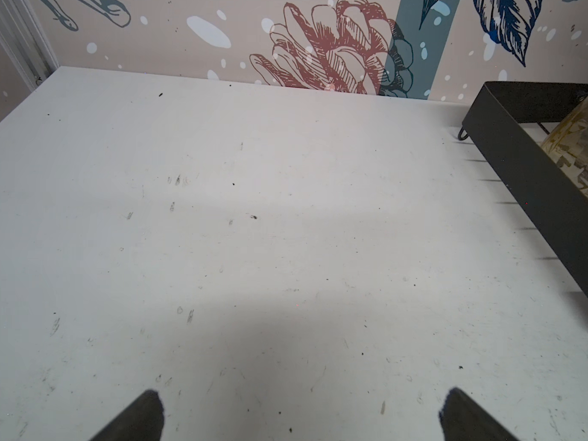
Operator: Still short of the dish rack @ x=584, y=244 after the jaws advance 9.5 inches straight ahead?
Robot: No
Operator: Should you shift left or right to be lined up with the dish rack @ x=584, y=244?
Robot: Right
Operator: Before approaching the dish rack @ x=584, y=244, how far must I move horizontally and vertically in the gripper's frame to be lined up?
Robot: 10.3 inches to the right, 1.4 inches down
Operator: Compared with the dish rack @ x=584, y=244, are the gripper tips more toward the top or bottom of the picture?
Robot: Bottom
